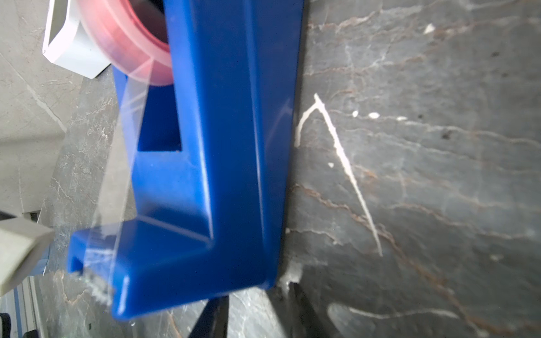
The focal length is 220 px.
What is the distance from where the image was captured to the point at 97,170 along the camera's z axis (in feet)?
0.730

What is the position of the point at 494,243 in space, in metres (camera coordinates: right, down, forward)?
(0.067, 0.021, 0.067)

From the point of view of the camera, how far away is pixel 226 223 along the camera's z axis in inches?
2.97

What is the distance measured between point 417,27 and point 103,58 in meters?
0.293

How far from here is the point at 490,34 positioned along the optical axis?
0.074 m

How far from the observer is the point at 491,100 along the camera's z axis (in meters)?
0.072

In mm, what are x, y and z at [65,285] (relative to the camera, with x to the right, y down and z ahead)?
(-223, 118, 228)

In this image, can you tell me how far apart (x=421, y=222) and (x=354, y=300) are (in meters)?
0.036

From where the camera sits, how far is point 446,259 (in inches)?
2.85

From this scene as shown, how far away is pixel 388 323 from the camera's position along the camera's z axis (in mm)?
78

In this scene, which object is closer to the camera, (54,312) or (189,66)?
(189,66)

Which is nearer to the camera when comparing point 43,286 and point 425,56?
point 425,56

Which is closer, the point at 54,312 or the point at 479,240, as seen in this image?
the point at 479,240

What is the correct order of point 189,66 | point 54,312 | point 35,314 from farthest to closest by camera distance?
point 35,314 → point 54,312 → point 189,66

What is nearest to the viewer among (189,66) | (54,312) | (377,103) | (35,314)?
(189,66)

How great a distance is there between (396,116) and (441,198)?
0.031m

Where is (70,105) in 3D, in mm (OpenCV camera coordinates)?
(-338, -100, 354)

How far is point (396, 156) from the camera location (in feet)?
0.273

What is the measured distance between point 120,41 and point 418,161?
0.109 metres

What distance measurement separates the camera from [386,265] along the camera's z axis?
8.0 centimetres

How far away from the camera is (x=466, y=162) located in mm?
73

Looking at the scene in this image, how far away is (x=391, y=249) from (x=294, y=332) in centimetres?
4.4

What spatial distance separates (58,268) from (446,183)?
1.193 ft
